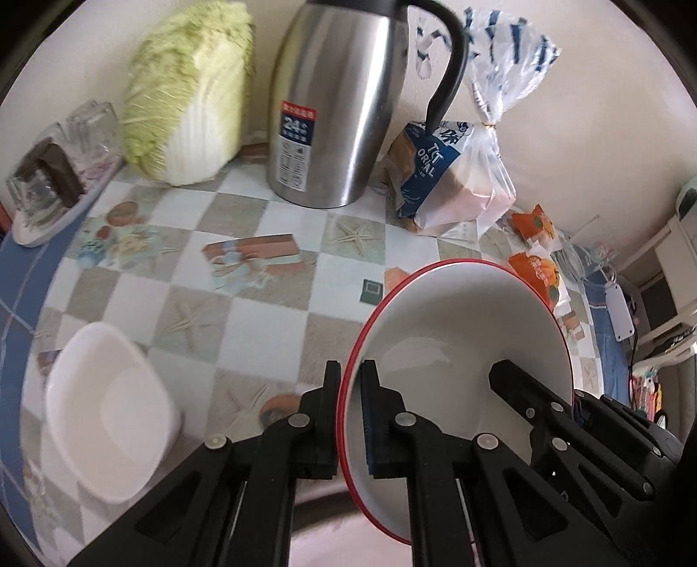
Query: Estimate, in the real 3D scene, the distance from point (488, 435) to point (394, 285). In centimeters, please.
Result: 20.4
Query: Estimate the true distance between point (281, 183) and point (158, 149). In centimeters, please.
Result: 14.2
Query: Could you estimate how far point (430, 228) is from the camera in centimeters?
Result: 28.3
Query: Need depth of point (158, 149) from the camera. In centimeters, please.
Result: 17.9
